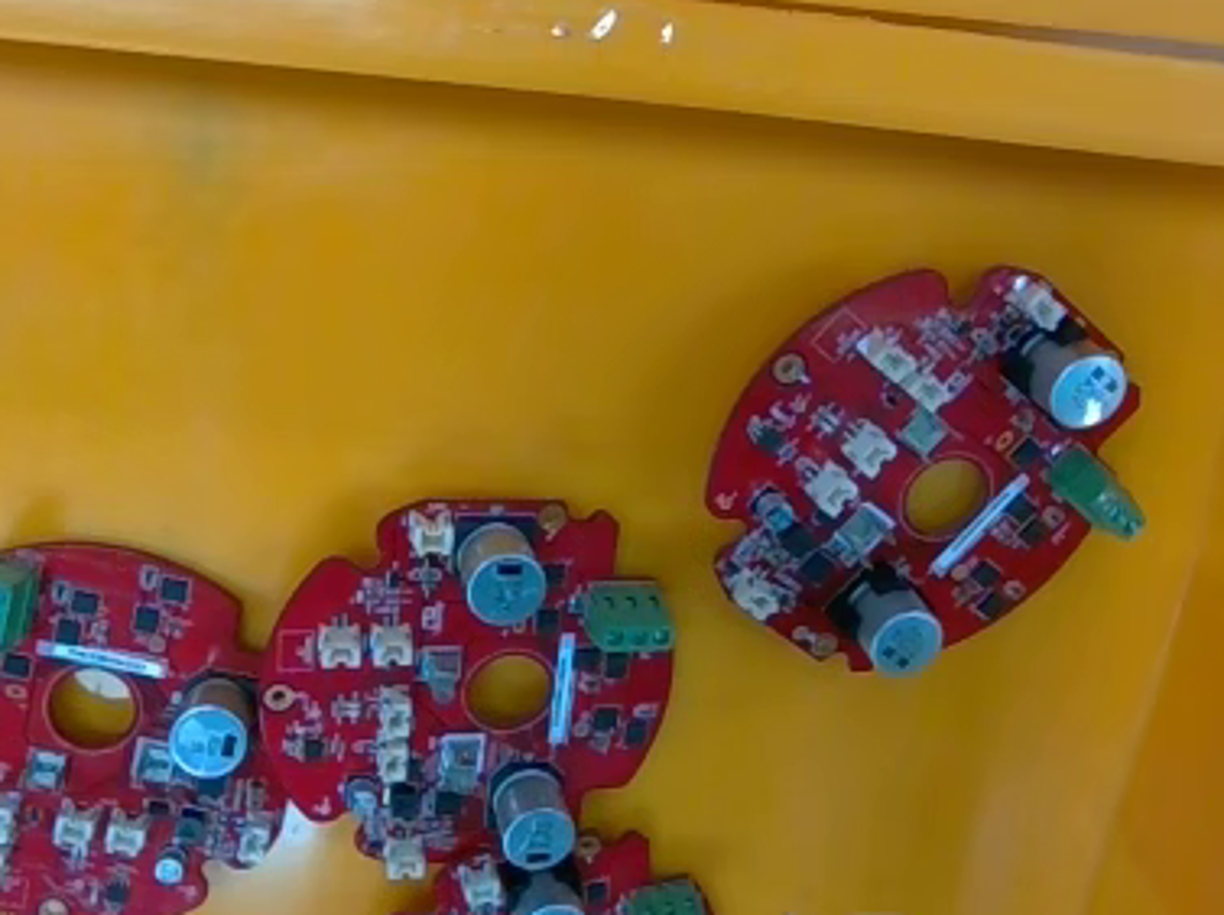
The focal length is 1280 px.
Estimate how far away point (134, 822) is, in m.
0.279
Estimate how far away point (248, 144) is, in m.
0.248
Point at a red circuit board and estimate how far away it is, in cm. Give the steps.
Location: (323, 741)
Endpoints: (267, 754), (581, 621)
Span in the image = sqrt((581 - 267)^2 + (754 - 621)^2) = 341 px
Real span ≈ 7.3 cm
Distance = focal length * real span / span in the image = 1280 * 7.3 / 341 = 27.4 cm
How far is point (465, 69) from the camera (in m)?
0.183
